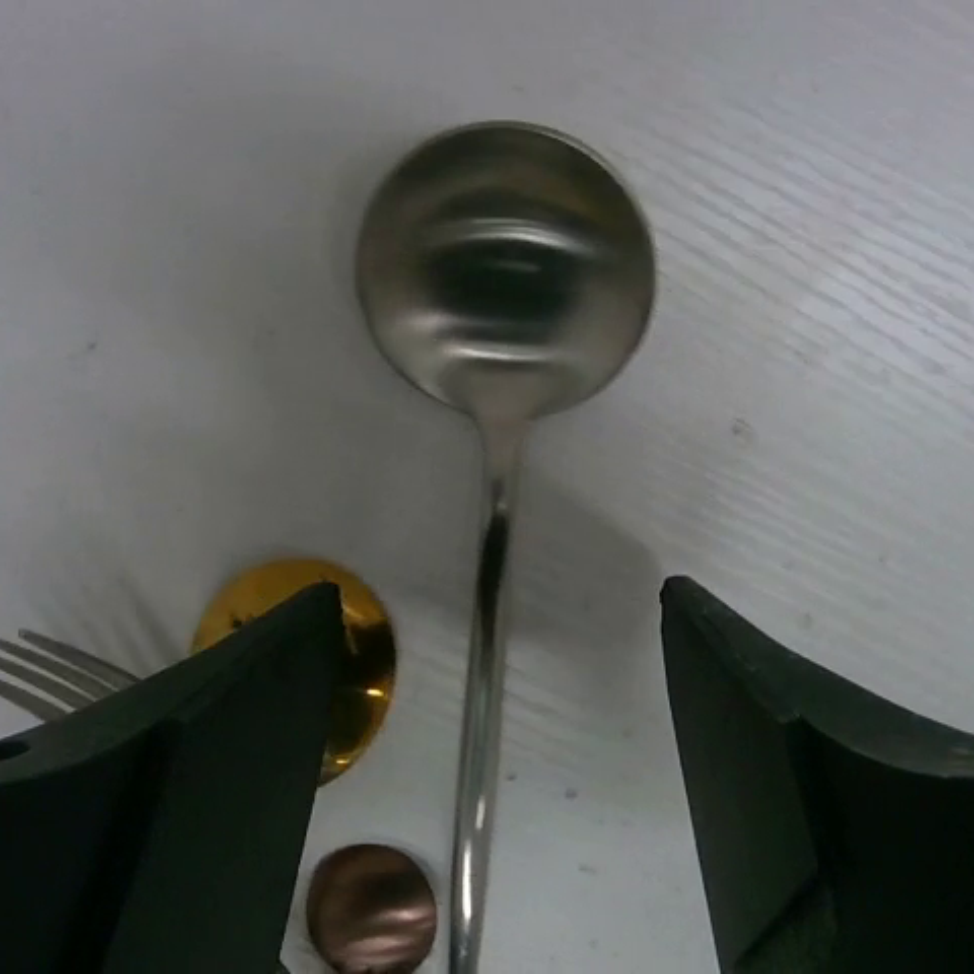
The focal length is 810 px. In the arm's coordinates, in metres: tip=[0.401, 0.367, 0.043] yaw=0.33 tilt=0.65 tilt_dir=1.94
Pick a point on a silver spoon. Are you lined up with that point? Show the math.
Silver spoon: at (506, 264)
Spot straight below the gripper: (503, 583)
Offset right in the image ~ 0.002 m
Offset up in the image ~ 0.058 m
Image right, in the arm's axes = (cos(yaw), sin(yaw)) = (cos(0.33), sin(0.33)) = (0.946, 0.324)
Image up, in the arm's axes = (-sin(yaw), cos(yaw)) = (-0.324, 0.946)
Move = offset right * image right + offset up * image up = 0.002 * (0.946, 0.324) + 0.058 * (-0.324, 0.946) = (-0.017, 0.056) m
Target = tip + move = (0.401, 0.367) + (-0.017, 0.056) = (0.384, 0.423) m
Length of the move = sqrt((-0.017)**2 + 0.056**2) = 0.059 m
Lined up (within 0.02 m)? 0.059 >= 0.02, so no
